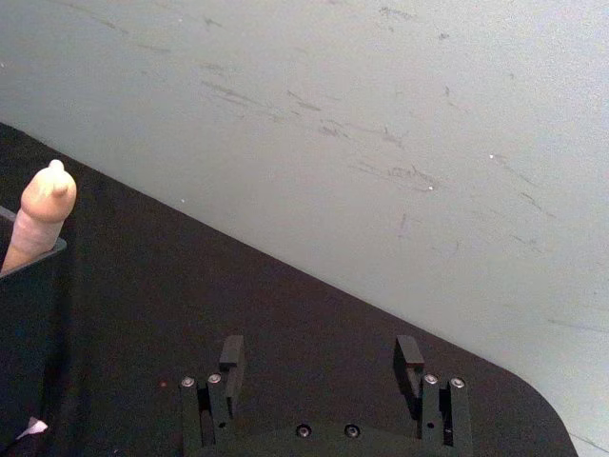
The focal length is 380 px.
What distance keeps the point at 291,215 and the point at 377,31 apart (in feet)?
0.678

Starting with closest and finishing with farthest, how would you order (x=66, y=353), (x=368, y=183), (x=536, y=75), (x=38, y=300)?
(x=38, y=300), (x=66, y=353), (x=536, y=75), (x=368, y=183)

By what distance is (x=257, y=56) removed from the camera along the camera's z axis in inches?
15.11

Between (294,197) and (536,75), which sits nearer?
(536,75)

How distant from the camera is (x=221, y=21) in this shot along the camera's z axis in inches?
15.02

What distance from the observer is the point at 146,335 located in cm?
29.0

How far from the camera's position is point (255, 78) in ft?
1.287

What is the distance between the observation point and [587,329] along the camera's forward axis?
38.5 centimetres

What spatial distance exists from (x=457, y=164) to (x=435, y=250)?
0.094 meters

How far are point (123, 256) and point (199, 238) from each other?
3.57 inches

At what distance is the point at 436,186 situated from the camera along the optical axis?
0.378 meters

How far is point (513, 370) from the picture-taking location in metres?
0.425

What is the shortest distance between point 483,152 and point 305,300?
22.9cm

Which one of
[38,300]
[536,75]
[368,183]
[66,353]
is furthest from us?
[368,183]

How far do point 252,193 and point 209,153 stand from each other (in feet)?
0.223

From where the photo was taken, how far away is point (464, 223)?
38.3 centimetres

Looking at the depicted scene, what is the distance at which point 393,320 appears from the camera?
0.420 metres

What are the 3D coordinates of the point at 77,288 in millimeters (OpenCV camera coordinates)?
(-184, 48, 304)

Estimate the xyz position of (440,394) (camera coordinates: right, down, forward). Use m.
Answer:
(0.050, 0.060, 0.134)

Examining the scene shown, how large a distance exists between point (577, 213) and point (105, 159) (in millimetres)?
535

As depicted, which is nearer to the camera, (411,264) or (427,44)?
(427,44)

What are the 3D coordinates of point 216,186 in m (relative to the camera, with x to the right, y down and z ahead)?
(-0.103, -0.051, 0.449)

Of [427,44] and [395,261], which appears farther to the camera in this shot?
[395,261]
